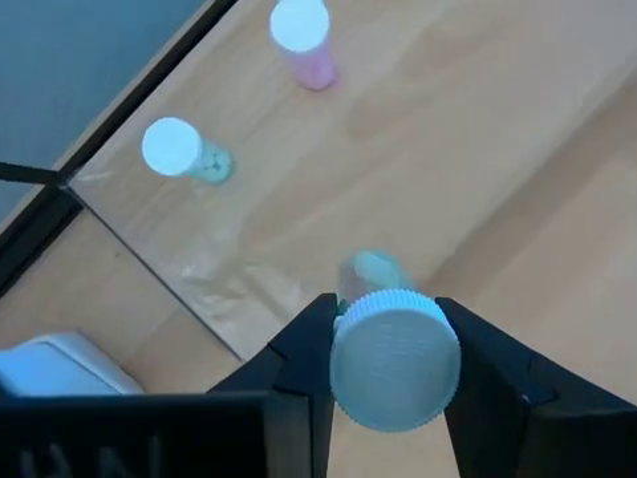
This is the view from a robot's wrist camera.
### Checking: how far is pixel (482,310) from my camera right now?
28.8 cm

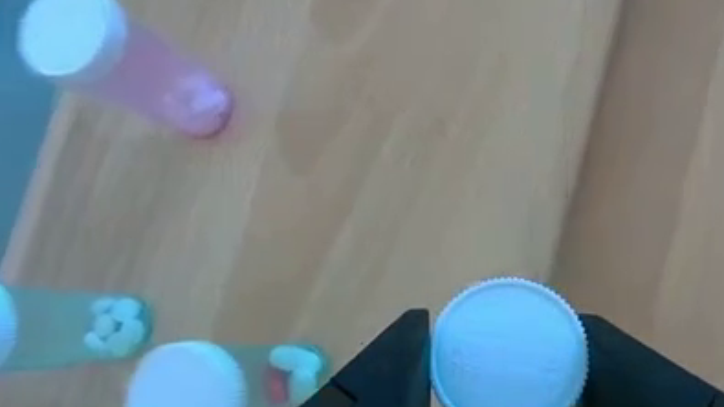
### Checking: how far is pixel (374,211) from my camera right now?
19.6 cm

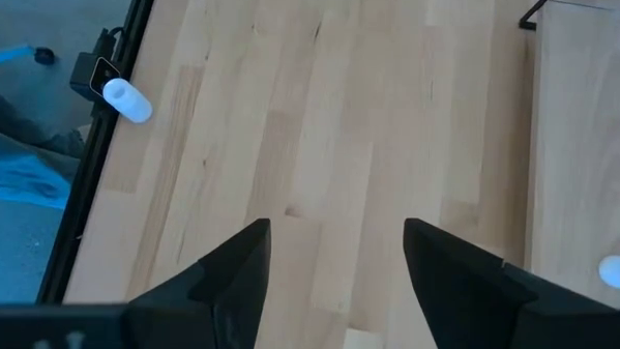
### Checking: how far is pixel (215,261) from my camera right now?
7.3 cm

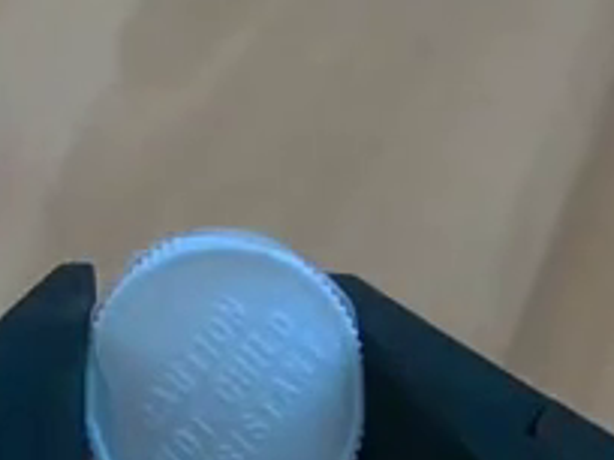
### Checking: how far is pixel (522,293) from my camera right now?
22.2 cm

